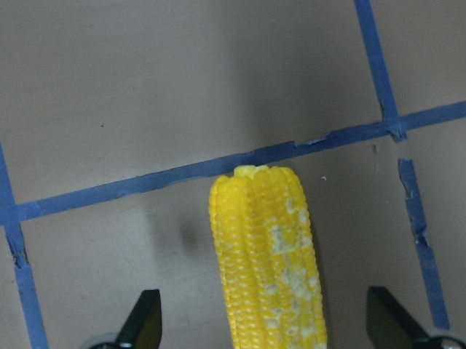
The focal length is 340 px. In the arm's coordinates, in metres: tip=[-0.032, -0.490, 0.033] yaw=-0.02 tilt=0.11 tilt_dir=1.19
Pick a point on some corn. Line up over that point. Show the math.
Corn: at (258, 206)
Going straight down, the gripper lands at: (261, 296)
Error right in the image: about 0.000 m
Error up in the image: about 0.042 m
Image right, in the arm's axes = (cos(yaw), sin(yaw)) = (cos(-0.02), sin(-0.02)) = (1.000, -0.020)
Image up, in the arm's axes = (-sin(yaw), cos(yaw)) = (0.020, 1.000)
Move = error right * image right + error up * image up = 0.000 * (1.000, -0.020) + 0.042 * (0.020, 1.000) = (0.001, 0.042) m
Goal = tip + move = (-0.032, -0.490) + (0.001, 0.042) = (-0.031, -0.448) m
Distance to move = sqrt(0.001^2 + 0.042^2) = 0.042 m
Lined up before the move (within 0.02 m)? 0.042 >= 0.02, so no
